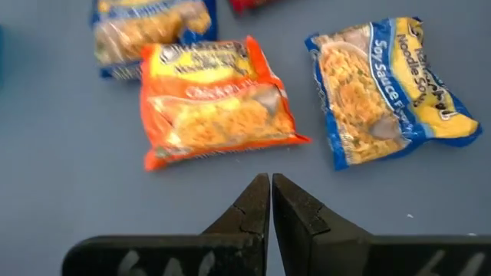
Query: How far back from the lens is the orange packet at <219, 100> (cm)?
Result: 20.1
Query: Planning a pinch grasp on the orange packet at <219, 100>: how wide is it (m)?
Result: 0.128
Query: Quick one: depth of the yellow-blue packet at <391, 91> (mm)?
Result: 195
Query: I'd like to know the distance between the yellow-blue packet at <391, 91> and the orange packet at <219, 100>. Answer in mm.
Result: 137
